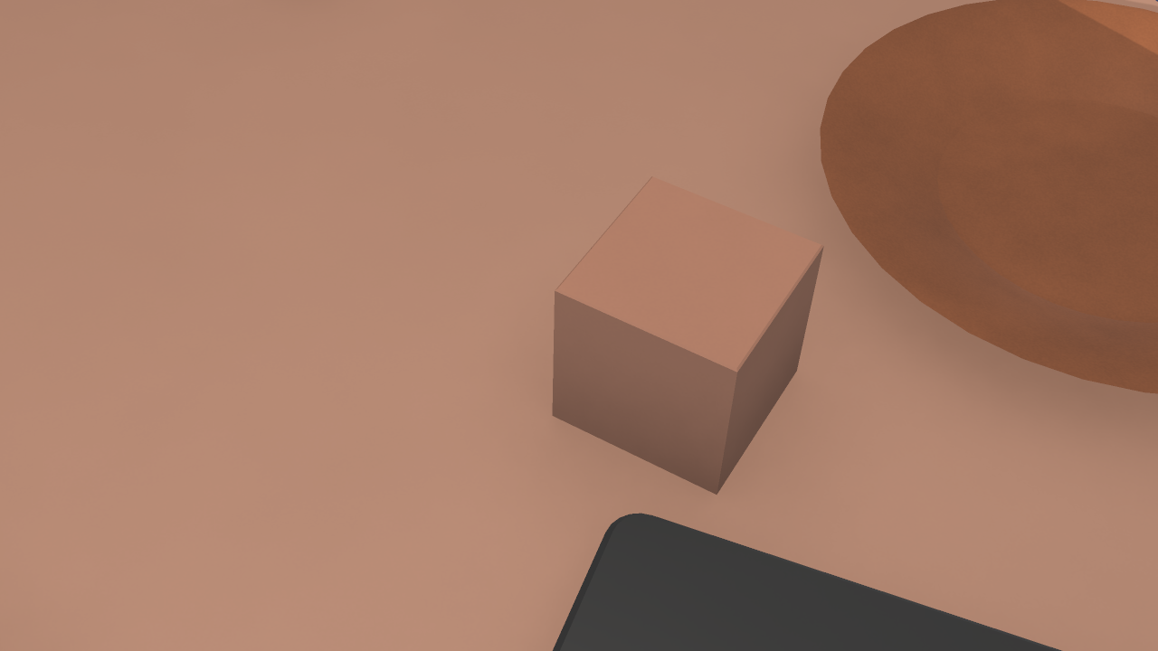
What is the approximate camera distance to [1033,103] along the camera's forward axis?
477 mm

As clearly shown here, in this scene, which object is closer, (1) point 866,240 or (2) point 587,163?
(1) point 866,240

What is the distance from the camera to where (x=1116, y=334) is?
398 mm

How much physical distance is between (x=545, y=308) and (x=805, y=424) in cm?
8.4

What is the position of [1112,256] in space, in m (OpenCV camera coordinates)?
(0.164, -0.021, 0.426)

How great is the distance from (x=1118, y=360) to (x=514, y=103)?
0.212 metres

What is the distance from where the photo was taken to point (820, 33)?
0.508m

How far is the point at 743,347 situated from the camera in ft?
1.097

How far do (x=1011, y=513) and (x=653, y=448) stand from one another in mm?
96

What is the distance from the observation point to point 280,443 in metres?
0.375

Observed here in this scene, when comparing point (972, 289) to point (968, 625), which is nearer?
point (968, 625)

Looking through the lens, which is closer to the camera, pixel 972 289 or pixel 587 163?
pixel 972 289

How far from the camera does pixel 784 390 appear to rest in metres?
0.392

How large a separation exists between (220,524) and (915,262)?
209 mm

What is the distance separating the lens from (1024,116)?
1.548 feet

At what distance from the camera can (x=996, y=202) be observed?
0.442 metres

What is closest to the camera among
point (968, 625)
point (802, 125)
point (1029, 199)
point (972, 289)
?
point (968, 625)

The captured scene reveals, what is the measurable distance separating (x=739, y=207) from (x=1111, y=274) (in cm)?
11.4

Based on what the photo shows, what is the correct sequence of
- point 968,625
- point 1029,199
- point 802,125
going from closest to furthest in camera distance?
point 968,625
point 1029,199
point 802,125

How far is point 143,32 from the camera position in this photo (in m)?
0.498

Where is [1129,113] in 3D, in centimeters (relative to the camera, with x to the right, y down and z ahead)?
(18.8, -7.2, 47.4)

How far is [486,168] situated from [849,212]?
118 millimetres

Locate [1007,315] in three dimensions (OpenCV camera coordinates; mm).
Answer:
(122, -3, 396)
